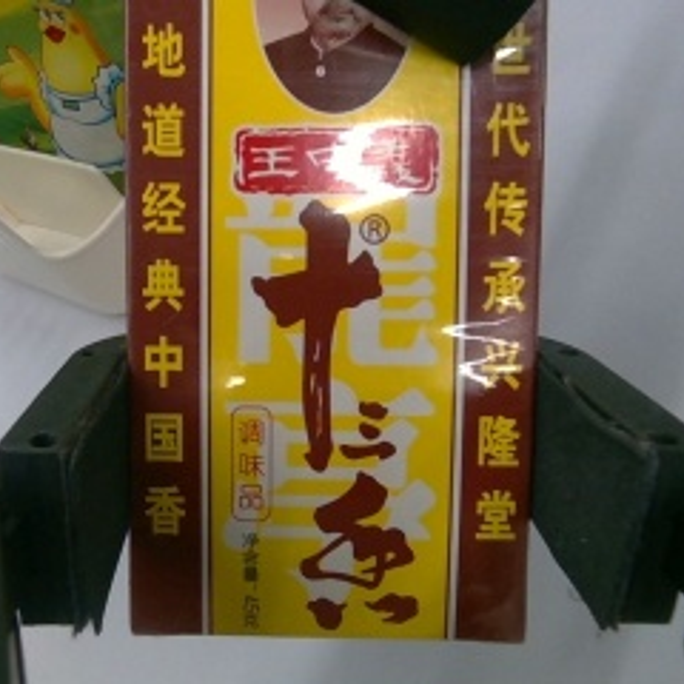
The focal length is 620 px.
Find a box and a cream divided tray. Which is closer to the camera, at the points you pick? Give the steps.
Box: pixel (332, 198), depth ~ 7.8 cm
Cream divided tray: pixel (4, 229), depth ~ 20.8 cm
Depths: 7.8 < 20.8
Closer to the camera: box
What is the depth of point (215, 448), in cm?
8.2
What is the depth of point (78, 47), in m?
0.23
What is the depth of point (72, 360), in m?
0.08
